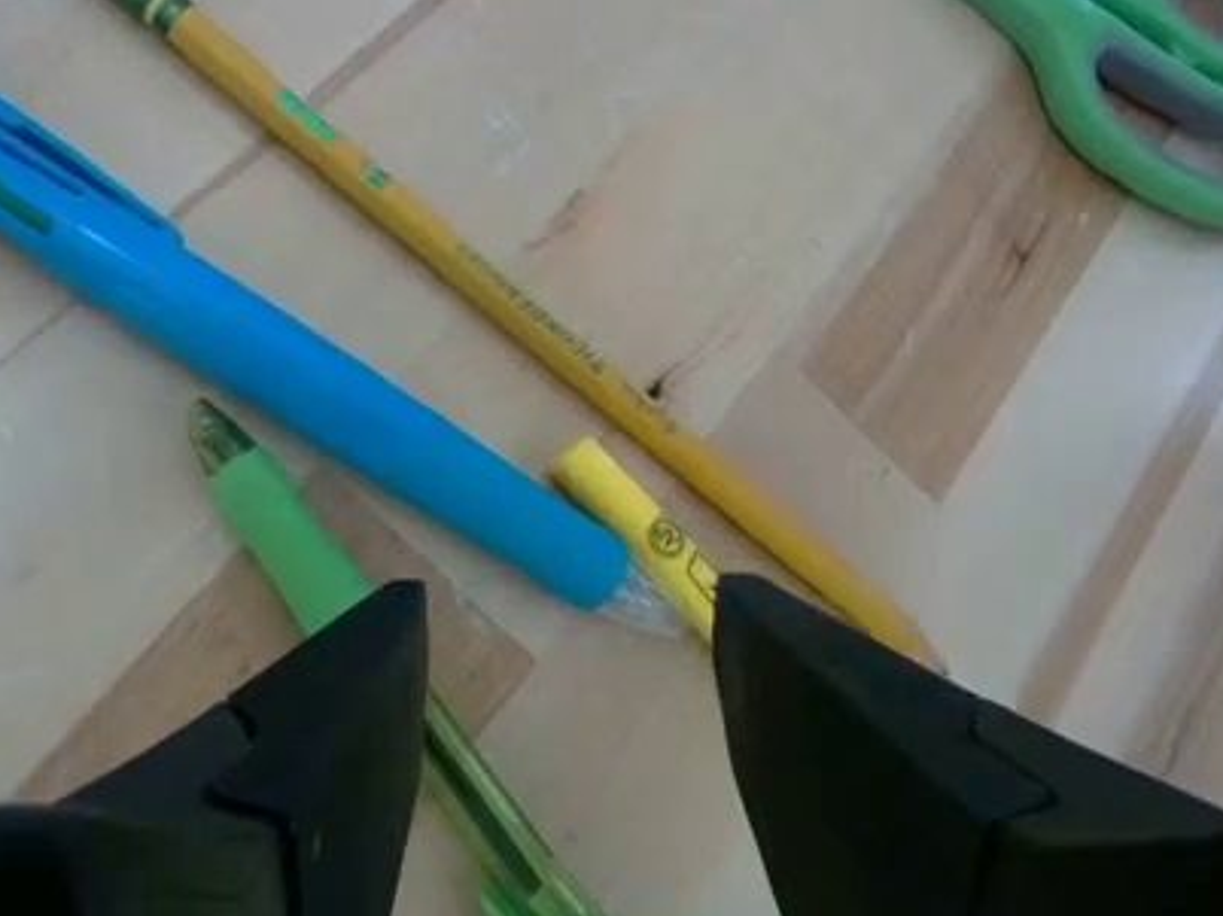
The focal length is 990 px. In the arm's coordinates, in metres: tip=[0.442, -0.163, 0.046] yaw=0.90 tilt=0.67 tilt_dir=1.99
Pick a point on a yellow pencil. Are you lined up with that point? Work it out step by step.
Yellow pencil: at (445, 241)
Spot straight below the gripper: (445, 645)
Error right in the image ≈ -0.002 m
Error up in the image ≈ 0.065 m
Image right, in the arm's axes = (cos(yaw), sin(yaw)) = (cos(0.90), sin(0.90)) = (0.622, 0.783)
Image up, in the arm's axes = (-sin(yaw), cos(yaw)) = (-0.783, 0.622)
Move = error right × image right + error up × image up = -0.002 × (0.622, 0.783) + 0.065 × (-0.783, 0.622) = (-0.052, 0.039) m
New position = tip + move = (0.442, -0.163) + (-0.052, 0.039) = (0.390, -0.124) m
Distance to move = √((-0.052)² + 0.039²) = 0.065 m
Lined up (within 0.02 m)? 0.065 ≥ 0.02, so no
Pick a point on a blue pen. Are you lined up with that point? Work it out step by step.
Blue pen: at (223, 339)
Spot straight below the gripper: (445, 645)
Error right in the image ≈ -0.036 m
Error up in the image ≈ 0.043 m
Image right, in the arm's axes = (cos(yaw), sin(yaw)) = (cos(0.90), sin(0.90)) = (0.622, 0.783)
Image up, in the arm's axes = (-sin(yaw), cos(yaw)) = (-0.783, 0.622)
Move = error right × image right + error up × image up = -0.036 × (0.622, 0.783) + 0.043 × (-0.783, 0.622) = (-0.056, -0.001) m
New position = tip + move = (0.442, -0.163) + (-0.056, -0.001) = (0.386, -0.164) m
Distance to move = √((-0.056)² + (-0.001)²) = 0.056 m
Lined up (within 0.02 m)? 0.056 ≥ 0.02, so no
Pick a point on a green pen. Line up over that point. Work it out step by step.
Green pen: at (305, 555)
Spot straight below the gripper: (445, 645)
Error right in the image ≈ -0.024 m
Error up in the image ≈ 0.012 m
Image right, in the arm's axes = (cos(yaw), sin(yaw)) = (cos(0.90), sin(0.90)) = (0.622, 0.783)
Image up, in the arm's axes = (-sin(yaw), cos(yaw)) = (-0.783, 0.622)
Move = error right × image right + error up × image up = -0.024 × (0.622, 0.783) + 0.012 × (-0.783, 0.622) = (-0.024, -0.011) m
New position = tip + move = (0.442, -0.163) + (-0.024, -0.011) = (0.418, -0.174) m
Distance to move = √((-0.024)² + (-0.011)²) = 0.026 m
Lined up before moving (within 0.02 m)? 0.026 ≥ 0.02, so no
